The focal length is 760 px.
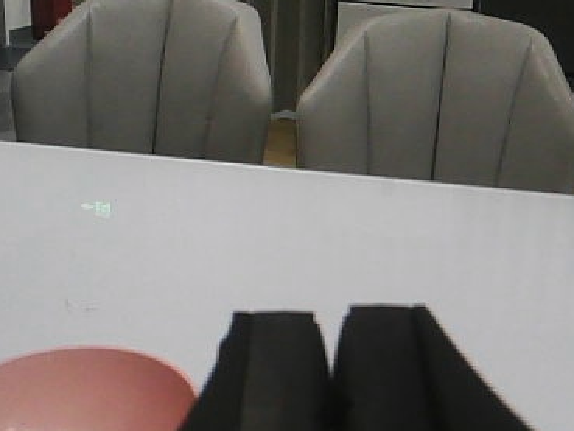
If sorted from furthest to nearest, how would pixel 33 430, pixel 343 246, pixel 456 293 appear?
pixel 343 246 > pixel 456 293 > pixel 33 430

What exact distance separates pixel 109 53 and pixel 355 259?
87.6 centimetres

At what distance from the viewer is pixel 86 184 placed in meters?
0.857

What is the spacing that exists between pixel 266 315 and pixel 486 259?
62.2 cm

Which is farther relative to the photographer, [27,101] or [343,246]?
[27,101]

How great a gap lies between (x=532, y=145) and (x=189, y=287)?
0.757 m

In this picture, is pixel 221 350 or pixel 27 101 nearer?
pixel 221 350

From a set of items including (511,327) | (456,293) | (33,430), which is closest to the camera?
(33,430)

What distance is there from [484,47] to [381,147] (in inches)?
9.49

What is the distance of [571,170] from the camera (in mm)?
1160

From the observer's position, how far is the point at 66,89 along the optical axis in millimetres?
1382

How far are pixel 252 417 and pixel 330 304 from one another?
20.98 inches

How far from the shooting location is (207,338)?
1.858 ft

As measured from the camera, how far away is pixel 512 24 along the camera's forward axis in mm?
1276

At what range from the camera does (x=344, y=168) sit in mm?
1286

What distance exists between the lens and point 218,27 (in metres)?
1.373

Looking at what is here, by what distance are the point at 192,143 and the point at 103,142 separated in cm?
17.0

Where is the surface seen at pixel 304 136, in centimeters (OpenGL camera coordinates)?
(2.8, 13.0, -124.9)

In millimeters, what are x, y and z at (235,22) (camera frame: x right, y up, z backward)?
(-93, 349, -1366)

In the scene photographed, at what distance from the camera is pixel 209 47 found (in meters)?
1.375

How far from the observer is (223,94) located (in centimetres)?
134.3

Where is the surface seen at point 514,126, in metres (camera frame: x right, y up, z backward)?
(0.371, 0.145, -1.234)

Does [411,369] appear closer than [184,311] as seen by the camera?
Yes
